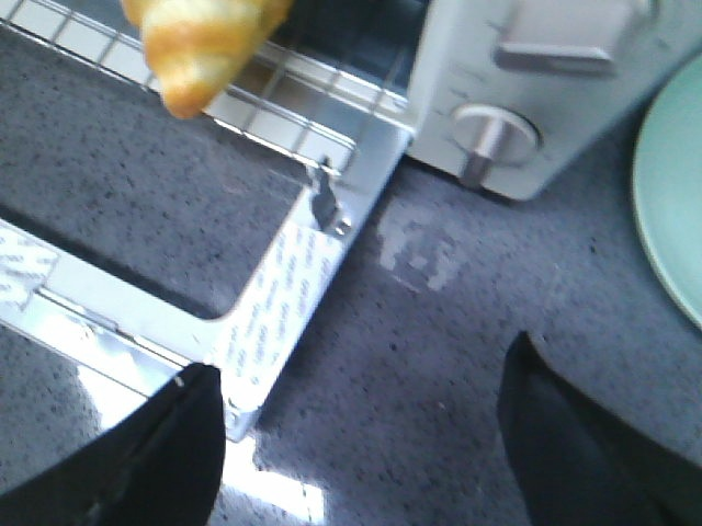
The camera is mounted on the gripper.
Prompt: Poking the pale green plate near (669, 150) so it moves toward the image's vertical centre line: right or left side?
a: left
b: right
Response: b

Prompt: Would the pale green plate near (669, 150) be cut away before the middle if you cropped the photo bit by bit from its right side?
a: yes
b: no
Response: a

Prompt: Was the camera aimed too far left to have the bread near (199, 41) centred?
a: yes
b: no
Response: b

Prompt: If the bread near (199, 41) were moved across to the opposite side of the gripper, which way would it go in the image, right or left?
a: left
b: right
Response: b

